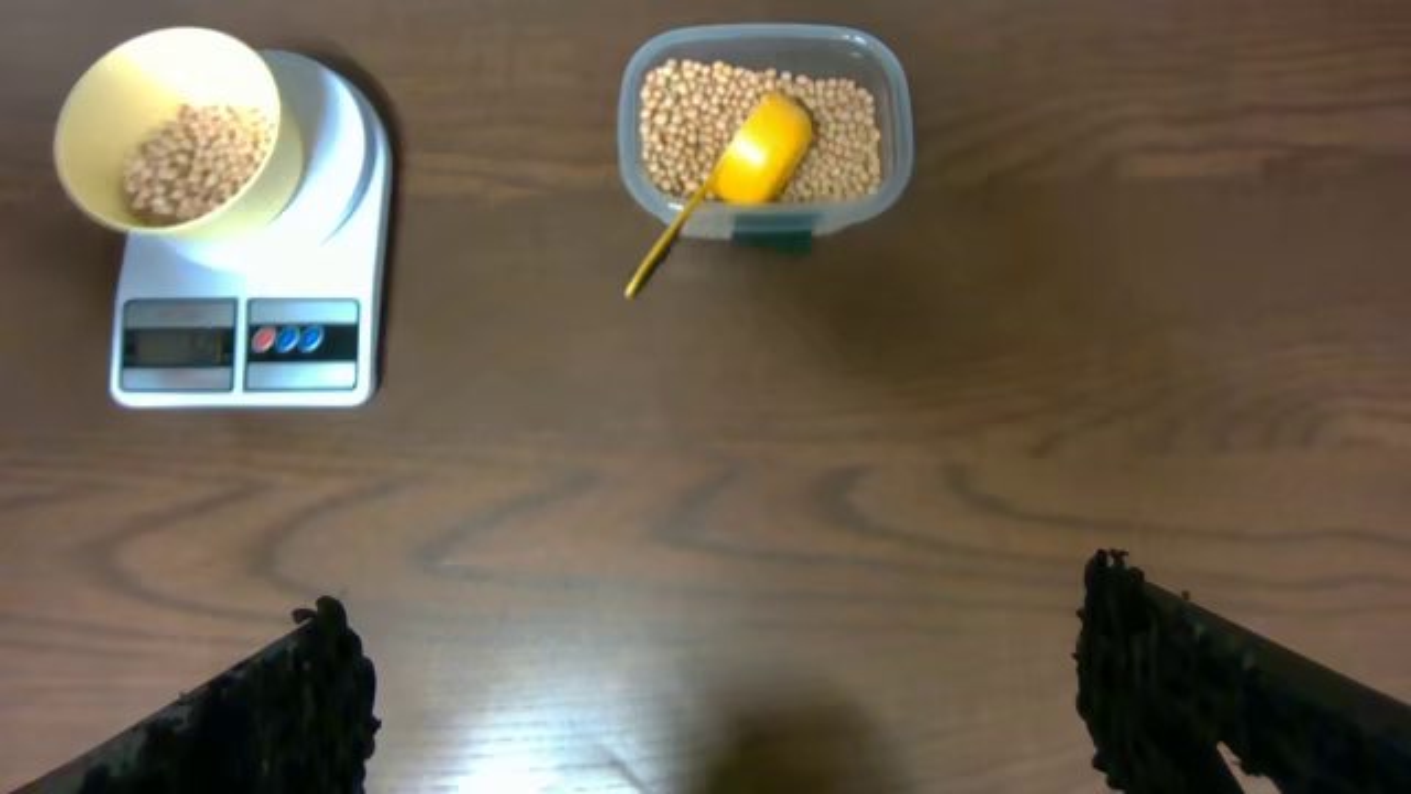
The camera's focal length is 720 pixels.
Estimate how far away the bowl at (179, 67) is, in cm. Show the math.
Actual size ~ 12.2 cm
Edge pixels: (56, 134), (298, 134)
Size in the image = 298 - 56 = 242 px
Depth = focal length * actual size / size in the image = 720 * 12.2 / 242 = 36.3 cm
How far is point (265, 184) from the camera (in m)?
0.377
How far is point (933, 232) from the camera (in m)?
0.454
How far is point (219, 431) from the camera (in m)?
0.426
